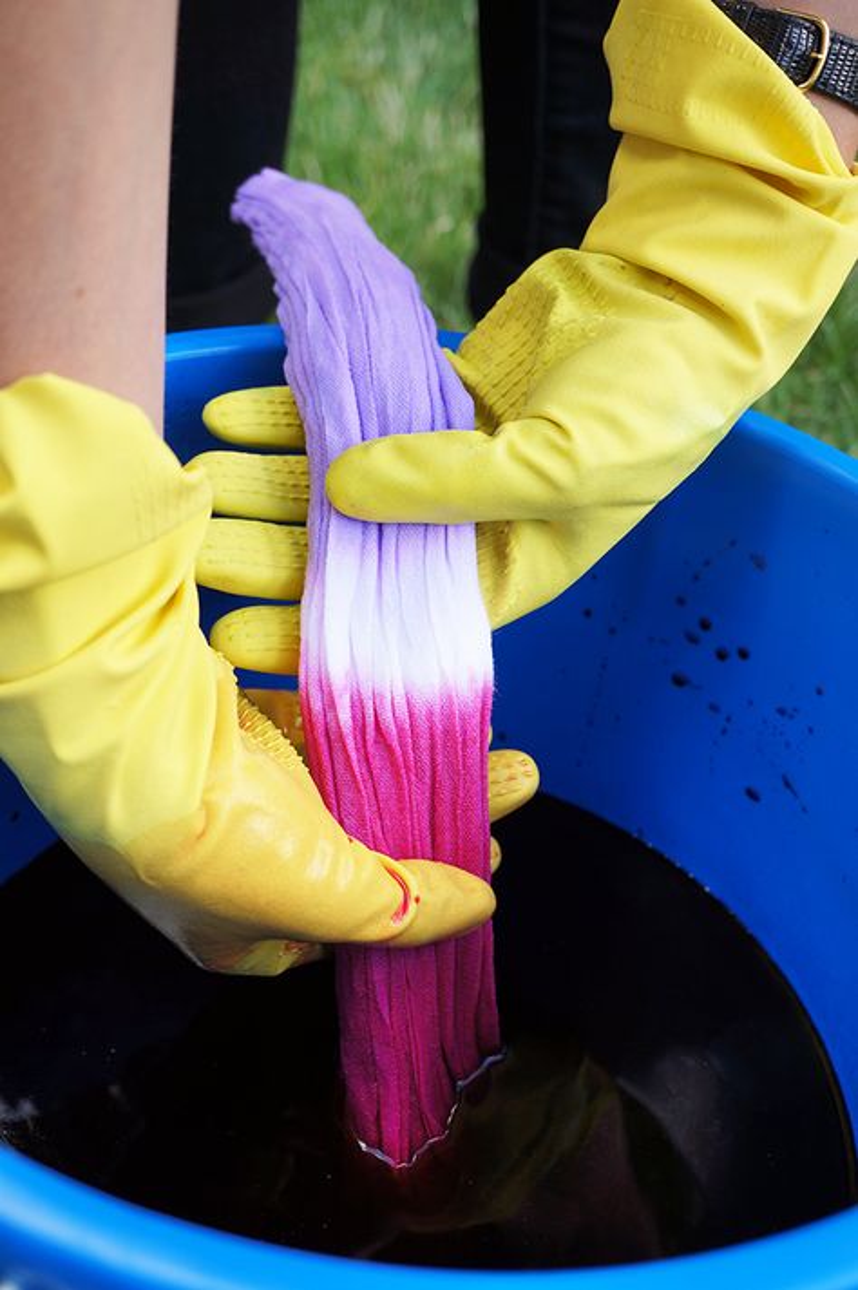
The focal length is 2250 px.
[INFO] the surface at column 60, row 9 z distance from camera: 838mm
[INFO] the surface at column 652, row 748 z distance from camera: 1338mm
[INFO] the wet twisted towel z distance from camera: 1062mm
